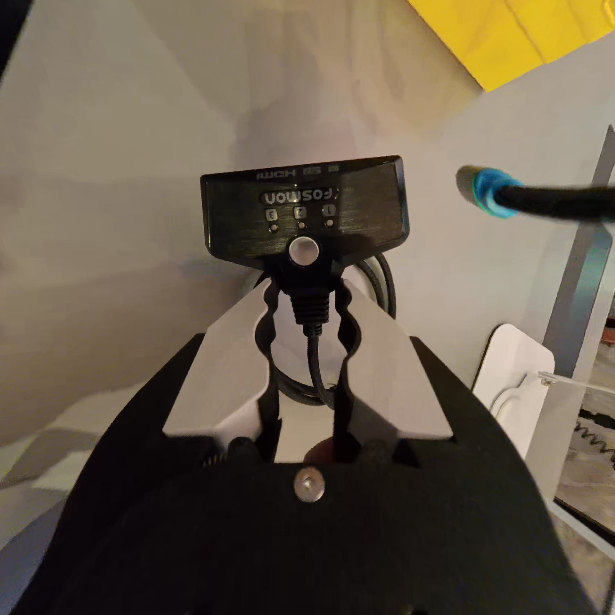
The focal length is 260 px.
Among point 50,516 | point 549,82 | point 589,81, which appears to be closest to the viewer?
point 50,516

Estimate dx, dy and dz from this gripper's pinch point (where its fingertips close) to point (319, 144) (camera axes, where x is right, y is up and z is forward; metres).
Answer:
(0.009, 0.113, 0.049)

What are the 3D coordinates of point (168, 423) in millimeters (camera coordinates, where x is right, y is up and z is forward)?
(-35, -29, 64)

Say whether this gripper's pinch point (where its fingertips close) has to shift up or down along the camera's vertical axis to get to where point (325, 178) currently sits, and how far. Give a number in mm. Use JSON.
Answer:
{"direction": "up", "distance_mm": 43}

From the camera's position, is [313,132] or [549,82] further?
[549,82]

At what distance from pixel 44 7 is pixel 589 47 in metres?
0.583

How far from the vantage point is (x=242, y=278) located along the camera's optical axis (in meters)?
0.189

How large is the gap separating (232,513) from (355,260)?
10.9 centimetres

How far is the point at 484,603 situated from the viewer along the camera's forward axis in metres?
0.037

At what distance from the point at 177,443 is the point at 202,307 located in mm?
131

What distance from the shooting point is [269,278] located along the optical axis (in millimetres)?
130

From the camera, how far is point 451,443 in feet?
0.199

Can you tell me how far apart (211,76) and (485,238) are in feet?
0.999

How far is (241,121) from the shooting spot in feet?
0.581

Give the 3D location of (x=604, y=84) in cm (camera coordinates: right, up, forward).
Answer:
(42.4, 31.8, 36.9)

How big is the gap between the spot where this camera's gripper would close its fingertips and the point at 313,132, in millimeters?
130

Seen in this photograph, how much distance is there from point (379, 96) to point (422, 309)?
0.197 meters

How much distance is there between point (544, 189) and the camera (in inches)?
2.53

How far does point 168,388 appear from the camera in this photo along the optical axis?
0.240 feet

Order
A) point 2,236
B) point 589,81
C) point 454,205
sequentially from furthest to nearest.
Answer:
1. point 589,81
2. point 454,205
3. point 2,236

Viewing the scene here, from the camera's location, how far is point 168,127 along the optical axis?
16.1 cm

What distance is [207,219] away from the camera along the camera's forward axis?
0.123 metres

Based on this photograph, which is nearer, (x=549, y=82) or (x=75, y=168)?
(x=75, y=168)

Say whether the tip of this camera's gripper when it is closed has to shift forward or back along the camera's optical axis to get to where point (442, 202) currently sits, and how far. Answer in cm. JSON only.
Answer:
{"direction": "forward", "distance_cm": 11.1}

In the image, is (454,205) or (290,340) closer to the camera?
(290,340)

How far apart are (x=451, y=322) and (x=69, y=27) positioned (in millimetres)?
365

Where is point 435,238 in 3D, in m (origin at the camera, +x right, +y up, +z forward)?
(0.131, 0.071, 0.265)
